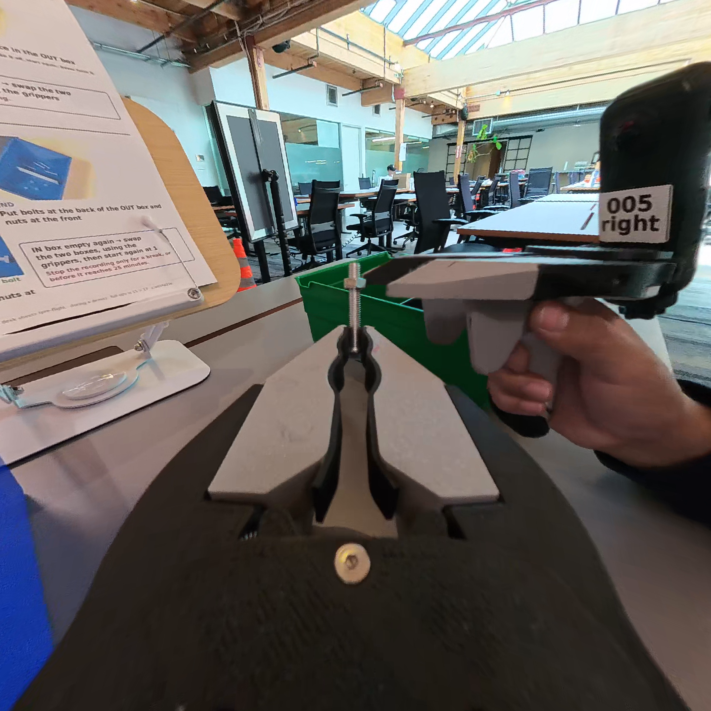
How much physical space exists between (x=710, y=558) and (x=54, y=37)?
2.253 feet

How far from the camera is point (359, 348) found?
13.0cm

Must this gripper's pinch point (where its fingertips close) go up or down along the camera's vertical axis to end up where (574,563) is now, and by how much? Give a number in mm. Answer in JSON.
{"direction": "down", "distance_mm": 52}

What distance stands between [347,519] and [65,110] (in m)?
0.45

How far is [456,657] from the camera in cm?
4.0

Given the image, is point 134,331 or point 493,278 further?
point 134,331

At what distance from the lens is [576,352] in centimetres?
16.2

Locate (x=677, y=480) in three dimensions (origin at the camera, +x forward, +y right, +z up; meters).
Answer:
(0.200, 0.215, -0.083)

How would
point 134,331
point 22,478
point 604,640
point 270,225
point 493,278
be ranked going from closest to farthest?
point 604,640 → point 493,278 → point 22,478 → point 134,331 → point 270,225

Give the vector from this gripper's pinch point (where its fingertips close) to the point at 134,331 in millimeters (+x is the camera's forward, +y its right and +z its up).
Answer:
(371, -388, 27)

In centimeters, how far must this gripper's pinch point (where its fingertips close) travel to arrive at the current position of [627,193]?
17.5

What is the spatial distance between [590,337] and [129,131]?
1.493 feet

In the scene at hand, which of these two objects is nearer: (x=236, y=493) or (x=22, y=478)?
(x=236, y=493)

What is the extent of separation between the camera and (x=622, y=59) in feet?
16.13

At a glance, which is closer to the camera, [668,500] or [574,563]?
[574,563]

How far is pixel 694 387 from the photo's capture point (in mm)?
208

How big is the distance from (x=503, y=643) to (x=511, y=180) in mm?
4755

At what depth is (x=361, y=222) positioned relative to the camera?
3.94 m

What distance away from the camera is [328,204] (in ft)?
9.86

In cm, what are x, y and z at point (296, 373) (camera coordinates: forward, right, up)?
(9.9, -2.0, -0.6)

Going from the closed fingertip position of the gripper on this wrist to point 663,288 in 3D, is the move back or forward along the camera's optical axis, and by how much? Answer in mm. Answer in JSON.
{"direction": "forward", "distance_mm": 19}

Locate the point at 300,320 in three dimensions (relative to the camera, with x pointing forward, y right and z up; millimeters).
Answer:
(543, -100, 64)

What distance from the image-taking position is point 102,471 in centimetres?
26.4

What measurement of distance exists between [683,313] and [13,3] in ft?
11.61

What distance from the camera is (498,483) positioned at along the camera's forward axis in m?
0.07

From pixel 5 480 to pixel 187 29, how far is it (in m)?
7.77

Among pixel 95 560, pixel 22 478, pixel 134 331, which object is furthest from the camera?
pixel 134 331
